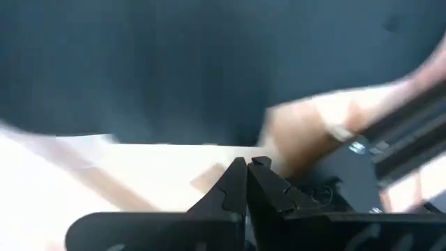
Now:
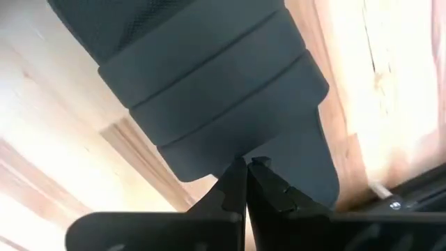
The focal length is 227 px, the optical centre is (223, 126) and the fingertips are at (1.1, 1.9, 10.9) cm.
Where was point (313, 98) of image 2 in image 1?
out of view
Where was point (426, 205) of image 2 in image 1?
[398, 150]
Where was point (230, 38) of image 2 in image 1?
out of view
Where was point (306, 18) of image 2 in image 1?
out of view
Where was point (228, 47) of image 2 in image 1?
out of view
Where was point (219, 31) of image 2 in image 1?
out of view
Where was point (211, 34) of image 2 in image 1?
out of view
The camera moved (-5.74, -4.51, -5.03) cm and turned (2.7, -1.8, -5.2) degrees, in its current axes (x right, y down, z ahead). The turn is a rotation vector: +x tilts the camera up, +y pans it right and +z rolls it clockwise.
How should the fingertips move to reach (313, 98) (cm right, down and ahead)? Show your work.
In image 1: out of view, so can't triangulate
Estimated depth ≈ 13.2 cm
Right of the camera = (x − centre x) × depth / focal length = (313 − 223) × 13.2 / 227 = 5.2 cm
Down from the camera = (y − centre y) × depth / focal length = (98 − 126) × 13.2 / 227 = -1.6 cm
Offset = (right, down, depth) − fingertips = (5.2, -1.6, 13.2) − (1.1, 1.9, 10.9) = (4.1, -3.5, 2.3) cm
Between the fingers? no
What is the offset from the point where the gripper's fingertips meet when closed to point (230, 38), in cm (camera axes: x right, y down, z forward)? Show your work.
In image 1: out of view, so can't triangulate
Estimated depth ≈ 11.3 cm
Right of the camera = (x − centre x) × depth / focal length = (230 − 223) × 11.3 / 227 = 0.3 cm
Down from the camera = (y − centre y) × depth / focal length = (38 − 126) × 11.3 / 227 = -4.4 cm
Offset = (right, down, depth) − fingertips = (0.3, -4.4, 11.3) − (1.1, 1.9, 10.9) = (-0.8, -6.3, 0.4) cm
Between the fingers? no
